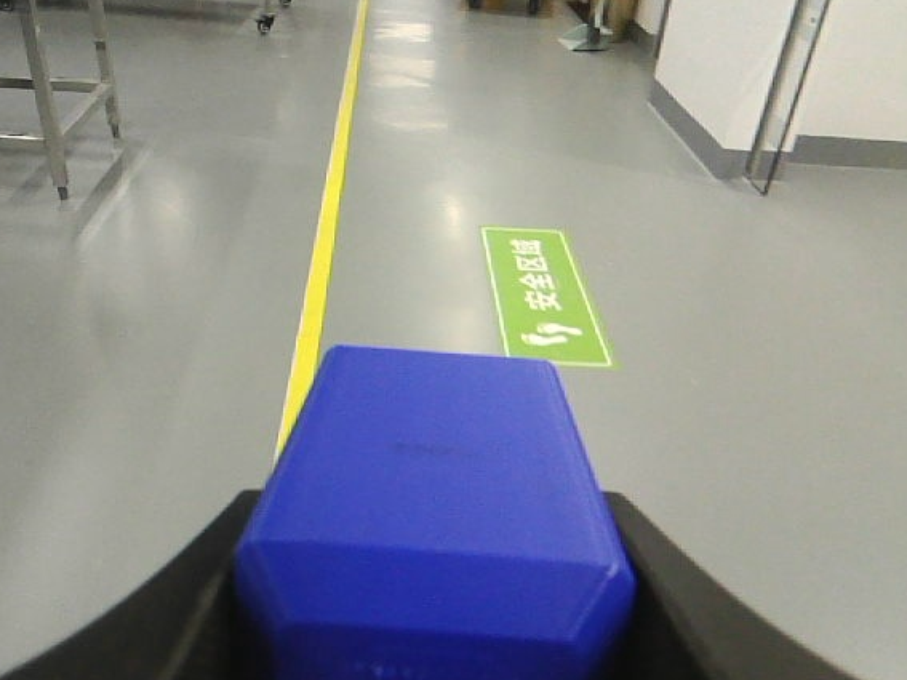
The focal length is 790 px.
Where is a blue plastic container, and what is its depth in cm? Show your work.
Position in the image: (432, 568)
Endpoints: (237, 552), (623, 554)
Size in the image = sqrt((623 - 237)^2 + (554 - 552)^2) = 386 px
Actual size ≈ 4.5 cm
Distance = focal length * actual size / size in the image = 790 * 4.5 / 386 = 9.2 cm
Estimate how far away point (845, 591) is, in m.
1.417
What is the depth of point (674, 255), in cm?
249.4
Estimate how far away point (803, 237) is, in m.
2.681
